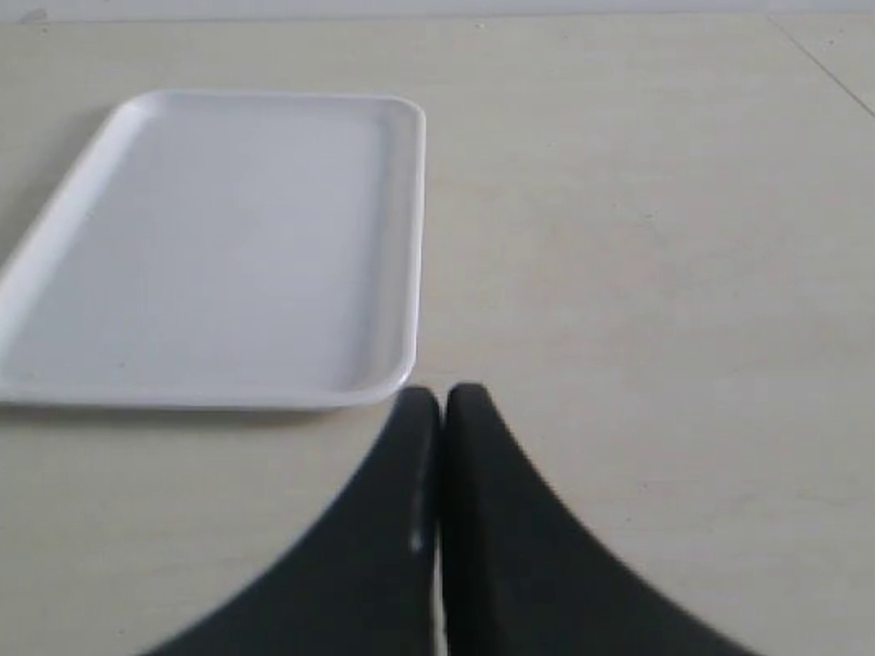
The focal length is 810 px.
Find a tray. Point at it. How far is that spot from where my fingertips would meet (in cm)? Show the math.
Where the fingertips would meet: pixel (445, 442), depth ≈ 12.0 cm
Tray: pixel (219, 260), depth ≈ 40.8 cm
Forward = object depth - fingertip depth = 40.8 - 12.0 = 28.8 cm
Right of the fingertips ≈ -11.5 cm
Down from the fingertips ≈ -1.5 cm
Straight-line distance = √(forward² + right² + down²) = √(28.8² + (-11.5)² + (-1.5)²) = 31.0 cm
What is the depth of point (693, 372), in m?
0.359
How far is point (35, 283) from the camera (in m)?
0.387
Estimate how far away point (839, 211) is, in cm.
46.3
